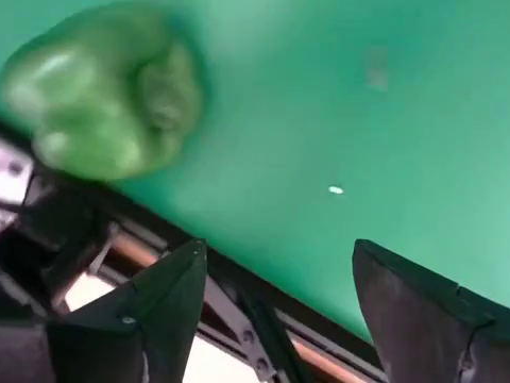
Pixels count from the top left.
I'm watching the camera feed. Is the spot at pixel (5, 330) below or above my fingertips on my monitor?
In the photo, the spot at pixel (5, 330) is below the fingertips.

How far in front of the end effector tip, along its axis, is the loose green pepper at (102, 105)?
I'd say 6.3 centimeters.

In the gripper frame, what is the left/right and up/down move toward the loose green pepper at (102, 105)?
Shift 7.2 centimeters left and 4.0 centimeters up.

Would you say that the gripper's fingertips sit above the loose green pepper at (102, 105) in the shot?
No.

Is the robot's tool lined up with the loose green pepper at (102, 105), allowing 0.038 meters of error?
No.

